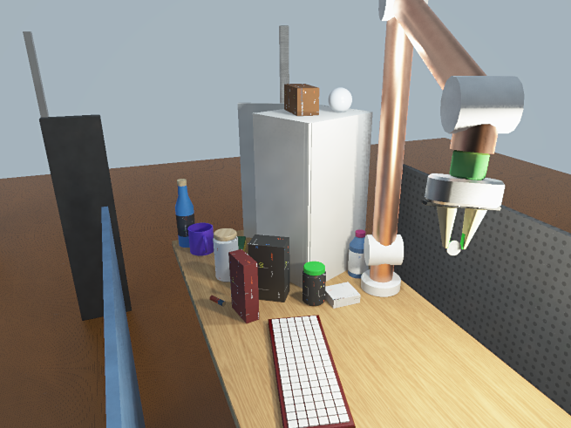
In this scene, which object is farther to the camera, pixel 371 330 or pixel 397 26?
pixel 371 330

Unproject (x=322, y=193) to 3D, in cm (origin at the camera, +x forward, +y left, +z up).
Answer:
(120.2, -10.1, 5.4)

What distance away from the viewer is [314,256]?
1.247 meters

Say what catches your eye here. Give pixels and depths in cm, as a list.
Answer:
- mug (200, 239): 146.5 cm
- jar (221, 249): 127.8 cm
- box (244, 285): 108.6 cm

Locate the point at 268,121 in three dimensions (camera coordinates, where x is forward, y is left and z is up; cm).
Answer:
(120.4, 4.4, 24.6)

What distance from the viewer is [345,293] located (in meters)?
1.205

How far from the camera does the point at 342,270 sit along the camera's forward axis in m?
1.363

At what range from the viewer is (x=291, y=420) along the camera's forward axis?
32.26 inches

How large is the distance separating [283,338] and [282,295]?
0.593ft

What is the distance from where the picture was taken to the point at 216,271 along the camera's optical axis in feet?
4.330

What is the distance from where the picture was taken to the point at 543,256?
1.124m

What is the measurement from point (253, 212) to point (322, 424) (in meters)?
0.876

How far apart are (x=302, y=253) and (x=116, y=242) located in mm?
1581

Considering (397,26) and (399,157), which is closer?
(397,26)

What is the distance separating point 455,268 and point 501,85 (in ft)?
3.031

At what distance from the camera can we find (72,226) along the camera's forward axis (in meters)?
2.381

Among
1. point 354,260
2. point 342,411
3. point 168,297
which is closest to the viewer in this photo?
point 342,411

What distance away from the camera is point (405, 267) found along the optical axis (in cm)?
172.1
